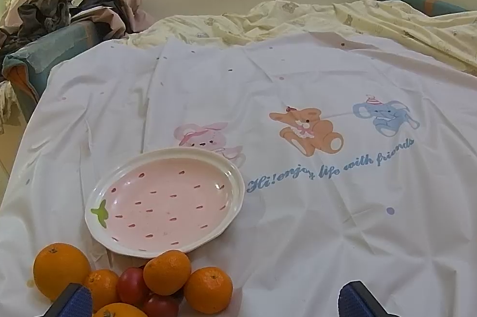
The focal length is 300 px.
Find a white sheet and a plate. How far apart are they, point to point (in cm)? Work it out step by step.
White sheet: pixel (444, 204), depth: about 28.8 cm
Plate: pixel (178, 198), depth: about 38.9 cm
Difference in the image plane: about 32.9 cm
Depth difference = 38.9 - 28.8 = 10.1 cm
Total distance = sqrt(difference in the image plane^2 + depth difference^2) = sqrt(32.9^2 + 10.1^2) = 34.4 cm
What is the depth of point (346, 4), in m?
1.05
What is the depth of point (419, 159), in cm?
34.7
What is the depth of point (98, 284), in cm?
26.6
